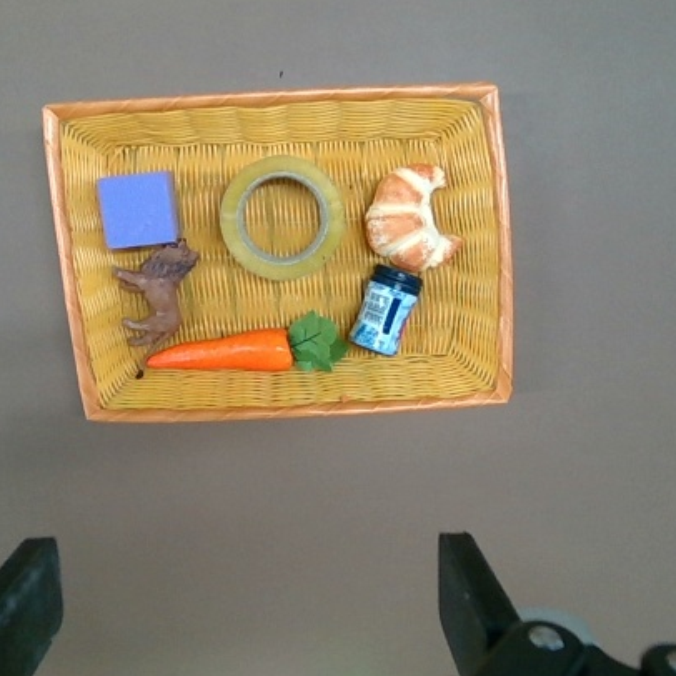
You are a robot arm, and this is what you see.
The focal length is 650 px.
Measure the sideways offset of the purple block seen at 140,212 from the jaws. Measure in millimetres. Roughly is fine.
Left by 117 mm.

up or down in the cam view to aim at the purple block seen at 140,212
Up.

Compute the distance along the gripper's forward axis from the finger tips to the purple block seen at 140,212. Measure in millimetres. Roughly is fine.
405 mm.

